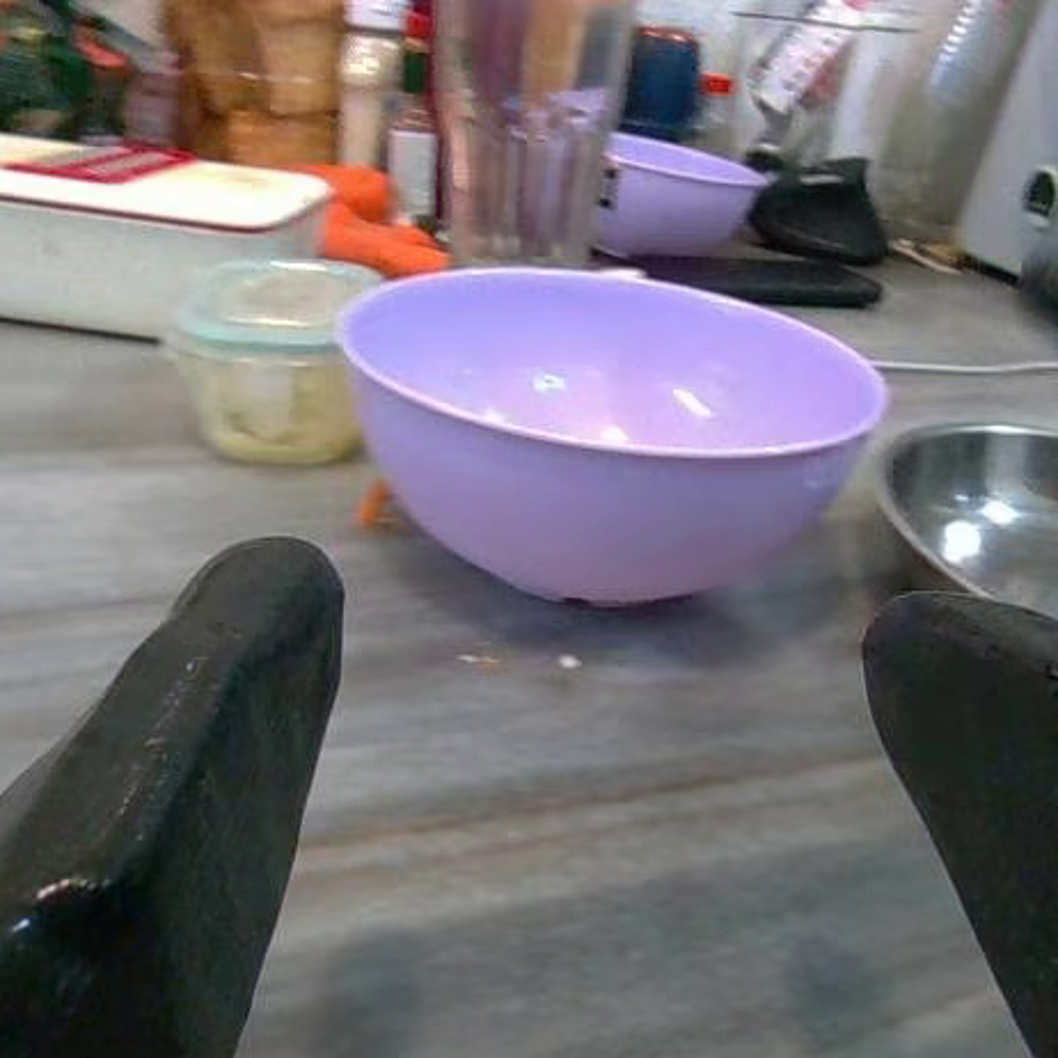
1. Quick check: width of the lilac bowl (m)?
Around 0.113 m, I'd say.
